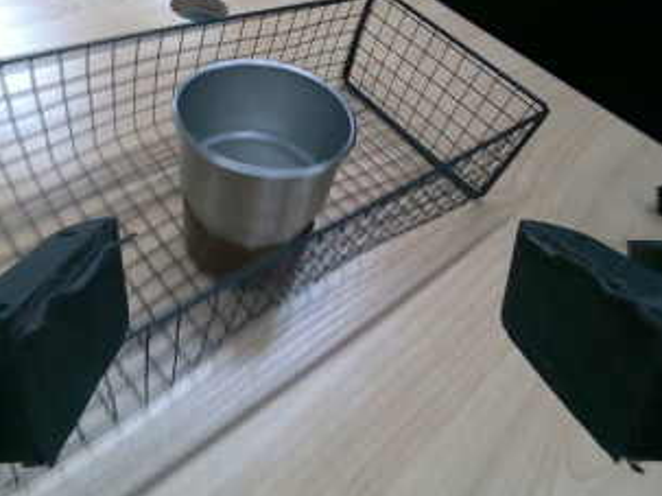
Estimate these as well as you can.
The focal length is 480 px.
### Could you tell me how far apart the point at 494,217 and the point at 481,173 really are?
They're about 3.8 centimeters apart.

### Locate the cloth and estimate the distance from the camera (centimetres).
The camera can't see the cloth from here.

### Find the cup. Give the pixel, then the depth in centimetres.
261,154, 23.7 centimeters

